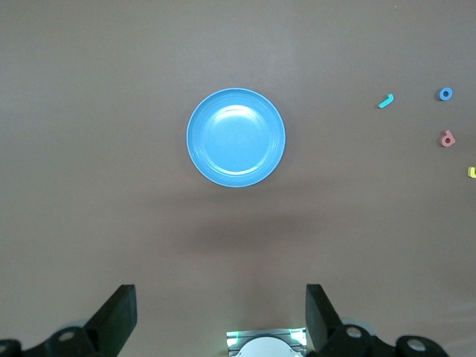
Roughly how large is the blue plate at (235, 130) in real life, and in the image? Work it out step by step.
Real size: about 19.8 cm
Edges: (236, 88), (236, 187)
Apparent size = 187 - 88 = 99 px
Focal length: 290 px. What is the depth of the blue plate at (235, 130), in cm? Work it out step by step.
Depth = focal length * real size / apparent size = 290 * 19.8 / 99 = 58.0 cm
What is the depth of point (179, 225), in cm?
64.2
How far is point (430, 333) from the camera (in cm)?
70.3
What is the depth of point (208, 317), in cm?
69.4
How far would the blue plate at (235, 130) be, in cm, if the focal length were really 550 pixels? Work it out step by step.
Depth = focal length * real size / apparent size = 550 * 19.8 / 99 = 110.0 cm
